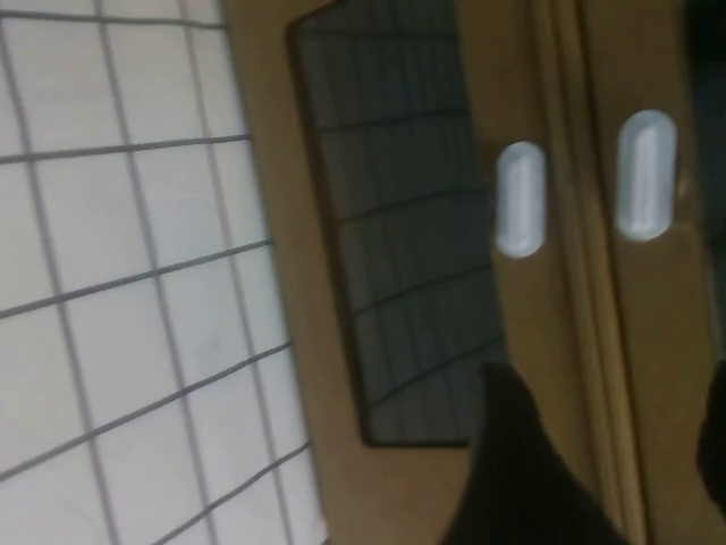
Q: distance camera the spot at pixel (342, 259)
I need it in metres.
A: Close to 0.302 metres.
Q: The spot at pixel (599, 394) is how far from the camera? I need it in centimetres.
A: Depth: 23.7 centimetres.
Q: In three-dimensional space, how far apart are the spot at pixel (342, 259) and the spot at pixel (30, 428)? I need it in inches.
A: I'd say 5.4 inches.
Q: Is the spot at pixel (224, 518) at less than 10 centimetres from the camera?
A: no
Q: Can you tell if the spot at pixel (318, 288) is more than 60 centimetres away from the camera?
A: no
